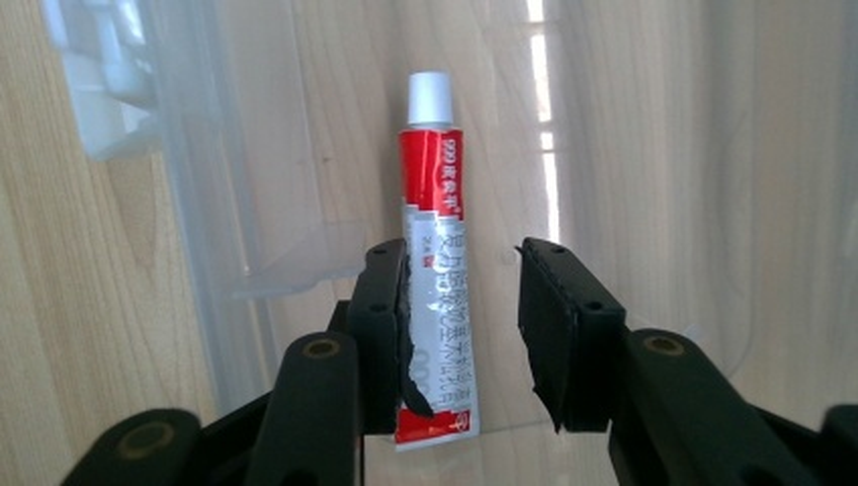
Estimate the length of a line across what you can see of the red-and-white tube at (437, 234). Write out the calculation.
Physical size: about 13.2 cm
Edges: (437, 73), (437, 442)
Apparent size = 442 - 73 = 369 px
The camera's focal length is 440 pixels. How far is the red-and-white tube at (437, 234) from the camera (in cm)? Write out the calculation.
Depth = focal length * physical size / apparent size = 440 * 13.2 / 369 = 15.7 cm
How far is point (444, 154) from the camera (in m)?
0.137
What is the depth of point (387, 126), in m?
0.156
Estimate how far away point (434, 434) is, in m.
0.166
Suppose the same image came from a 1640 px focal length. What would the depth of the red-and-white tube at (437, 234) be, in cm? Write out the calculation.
Depth = focal length * physical size / apparent size = 1640 * 13.2 / 369 = 58.7 cm
